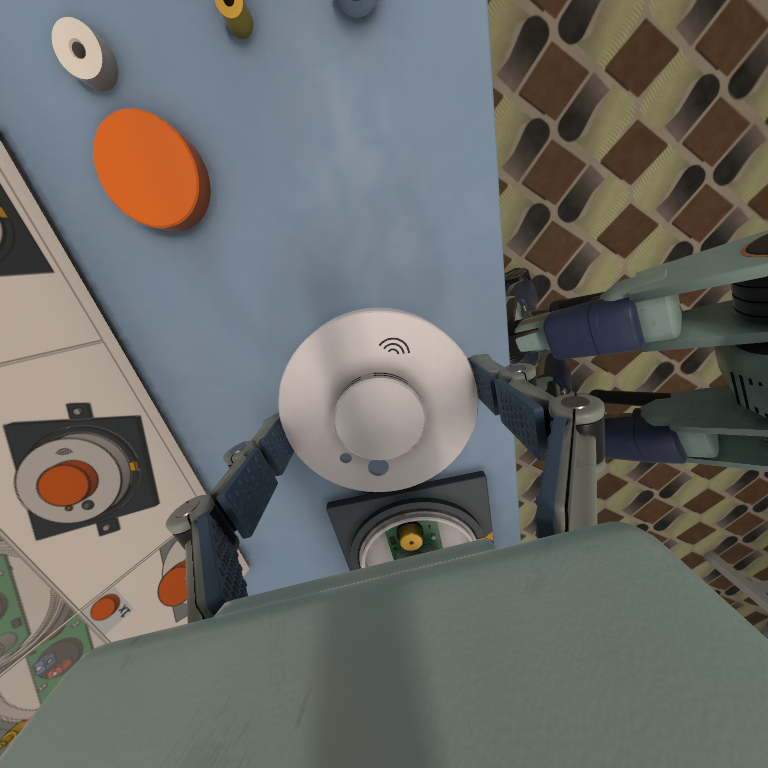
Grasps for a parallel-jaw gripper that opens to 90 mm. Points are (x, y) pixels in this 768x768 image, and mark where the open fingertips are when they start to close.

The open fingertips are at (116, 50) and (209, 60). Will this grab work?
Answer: No

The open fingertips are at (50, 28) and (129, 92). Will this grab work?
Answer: Yes

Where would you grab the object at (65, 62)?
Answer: [[79, 103], [105, 13]]

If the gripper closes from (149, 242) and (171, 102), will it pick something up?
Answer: Yes

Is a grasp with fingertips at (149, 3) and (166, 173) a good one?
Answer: No

